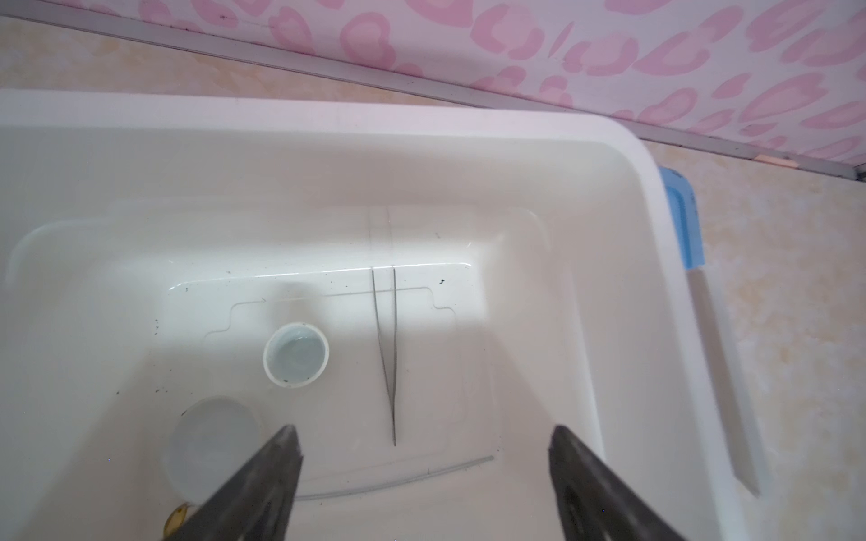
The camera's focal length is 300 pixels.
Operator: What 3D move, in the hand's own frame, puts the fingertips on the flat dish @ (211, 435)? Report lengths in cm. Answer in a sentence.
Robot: Move 14.8 cm to the left, 10.8 cm down and 8.4 cm forward.
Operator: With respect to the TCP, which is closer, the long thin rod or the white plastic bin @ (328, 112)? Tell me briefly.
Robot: The white plastic bin is closer.
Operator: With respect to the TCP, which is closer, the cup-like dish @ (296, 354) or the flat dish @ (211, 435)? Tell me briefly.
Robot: The cup-like dish is closer.
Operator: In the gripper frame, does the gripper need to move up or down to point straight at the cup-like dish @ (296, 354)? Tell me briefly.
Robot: Shift down.
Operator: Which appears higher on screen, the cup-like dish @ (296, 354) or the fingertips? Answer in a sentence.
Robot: In the 2D image, the cup-like dish @ (296, 354) appears higher than the fingertips.
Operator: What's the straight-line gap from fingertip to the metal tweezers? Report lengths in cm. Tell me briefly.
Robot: Close to 17.9 cm.
